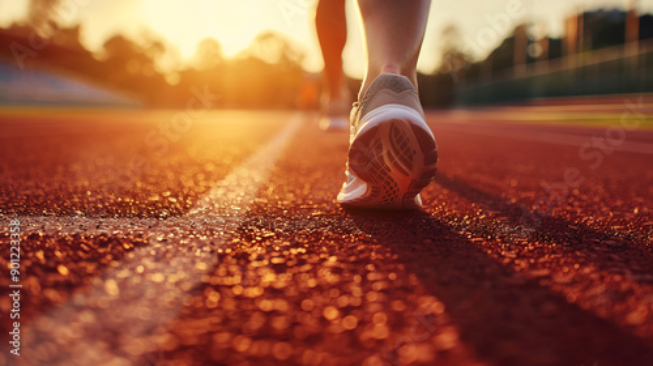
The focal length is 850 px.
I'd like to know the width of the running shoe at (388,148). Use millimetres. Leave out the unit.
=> 100
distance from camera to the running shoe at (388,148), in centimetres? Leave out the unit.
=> 96.8
